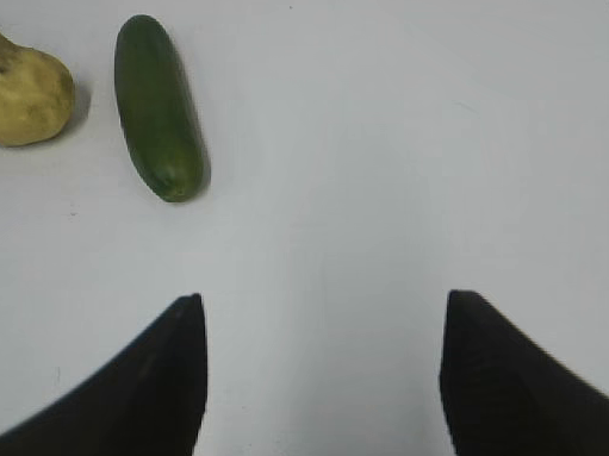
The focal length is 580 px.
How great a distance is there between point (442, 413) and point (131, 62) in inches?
12.32

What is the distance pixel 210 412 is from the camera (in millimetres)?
328

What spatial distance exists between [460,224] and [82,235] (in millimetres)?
248

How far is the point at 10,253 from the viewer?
15.12 inches

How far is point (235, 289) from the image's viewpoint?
36.6 cm

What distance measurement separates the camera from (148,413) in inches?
3.38

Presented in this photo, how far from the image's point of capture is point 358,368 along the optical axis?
337 mm

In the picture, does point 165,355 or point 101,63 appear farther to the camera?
point 101,63

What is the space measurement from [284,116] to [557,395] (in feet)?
1.25

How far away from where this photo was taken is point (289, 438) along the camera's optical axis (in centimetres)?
31.9

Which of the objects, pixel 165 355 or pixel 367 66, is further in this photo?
pixel 367 66

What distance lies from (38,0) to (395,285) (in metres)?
0.40

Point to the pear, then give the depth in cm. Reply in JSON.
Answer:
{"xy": [12, 91], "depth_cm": 38.6}

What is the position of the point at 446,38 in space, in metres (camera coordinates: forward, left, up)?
(0.483, -0.119, 0.159)

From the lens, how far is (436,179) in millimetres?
406

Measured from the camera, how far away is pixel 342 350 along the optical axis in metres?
0.34

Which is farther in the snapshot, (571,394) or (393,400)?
(393,400)

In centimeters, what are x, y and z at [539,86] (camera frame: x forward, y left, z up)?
(45.2, -18.5, 11.2)
